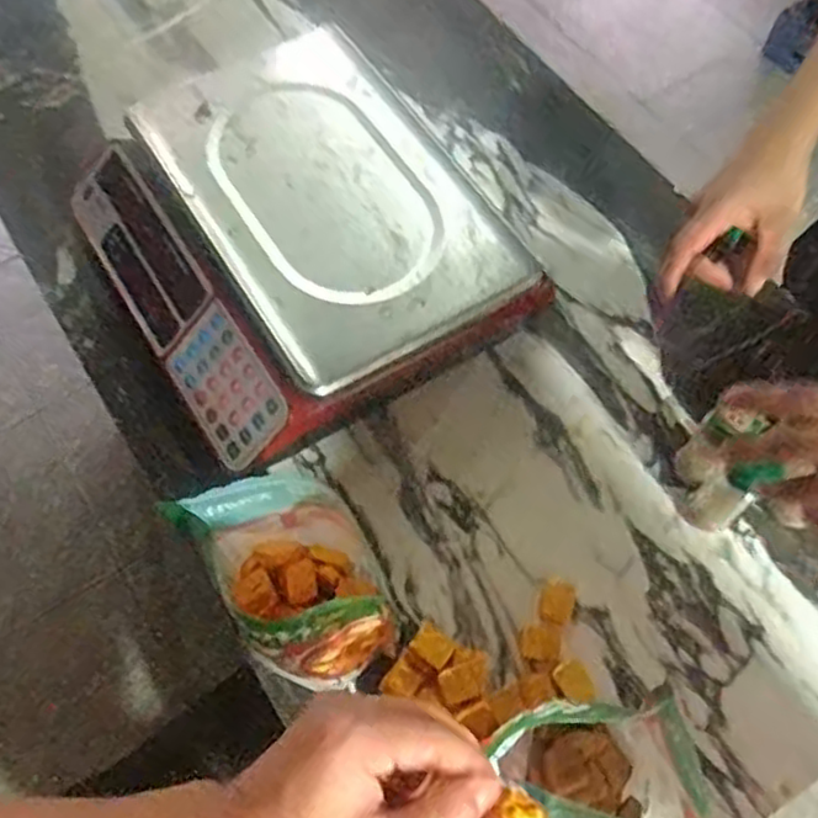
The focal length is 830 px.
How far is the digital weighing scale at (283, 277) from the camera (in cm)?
73.3
